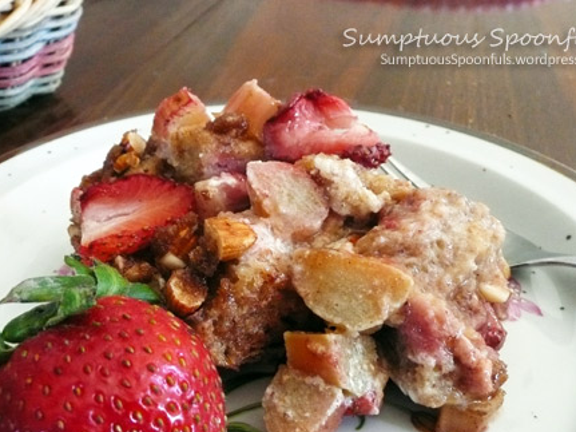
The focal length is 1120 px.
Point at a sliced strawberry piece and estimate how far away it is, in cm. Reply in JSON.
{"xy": [321, 131], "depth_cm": 24.2}
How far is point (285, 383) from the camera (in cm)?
21.6
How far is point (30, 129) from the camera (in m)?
0.350
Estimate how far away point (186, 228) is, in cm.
23.1
